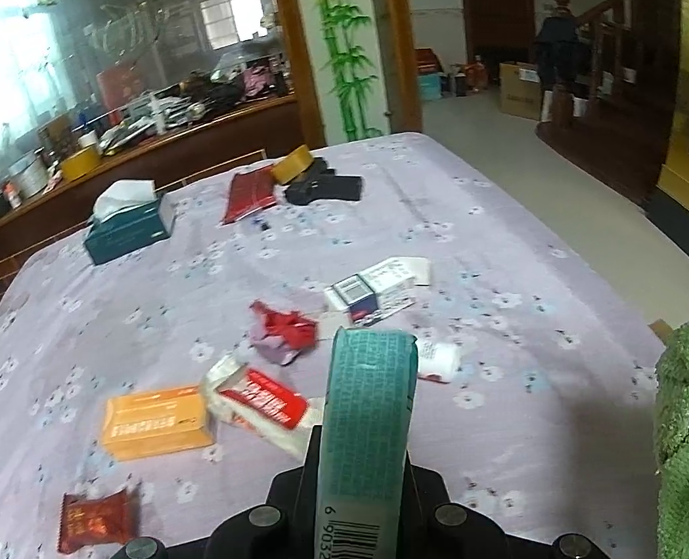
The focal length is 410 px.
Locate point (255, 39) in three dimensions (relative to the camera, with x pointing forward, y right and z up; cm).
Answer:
(87.5, -22.3, 61.3)

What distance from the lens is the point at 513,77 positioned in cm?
298.0

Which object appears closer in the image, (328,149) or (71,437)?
(71,437)

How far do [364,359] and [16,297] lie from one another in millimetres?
779

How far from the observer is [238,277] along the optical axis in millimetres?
459

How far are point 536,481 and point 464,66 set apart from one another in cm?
460.6

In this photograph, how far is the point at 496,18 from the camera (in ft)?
12.171

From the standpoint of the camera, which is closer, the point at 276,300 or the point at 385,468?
the point at 385,468

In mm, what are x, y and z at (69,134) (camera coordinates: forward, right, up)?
(856, -736, 417)

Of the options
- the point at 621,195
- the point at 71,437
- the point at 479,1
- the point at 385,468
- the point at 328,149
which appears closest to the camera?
the point at 385,468

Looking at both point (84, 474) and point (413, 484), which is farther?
point (84, 474)

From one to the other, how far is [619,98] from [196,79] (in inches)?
114.71

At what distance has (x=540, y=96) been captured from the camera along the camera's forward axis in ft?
9.398

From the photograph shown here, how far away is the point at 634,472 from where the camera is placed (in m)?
0.194

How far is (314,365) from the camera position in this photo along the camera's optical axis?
33.3 centimetres

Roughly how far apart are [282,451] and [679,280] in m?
1.863

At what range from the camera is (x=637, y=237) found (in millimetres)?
1603

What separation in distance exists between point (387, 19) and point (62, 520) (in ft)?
3.535

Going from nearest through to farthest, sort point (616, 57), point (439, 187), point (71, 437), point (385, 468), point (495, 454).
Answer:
point (385, 468) < point (495, 454) < point (71, 437) < point (439, 187) < point (616, 57)

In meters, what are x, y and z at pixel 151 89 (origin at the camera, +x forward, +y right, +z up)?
(0.882, -0.496, 0.508)

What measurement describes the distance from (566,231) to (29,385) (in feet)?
6.573

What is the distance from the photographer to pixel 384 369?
0.088 metres

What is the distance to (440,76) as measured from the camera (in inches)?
148.39
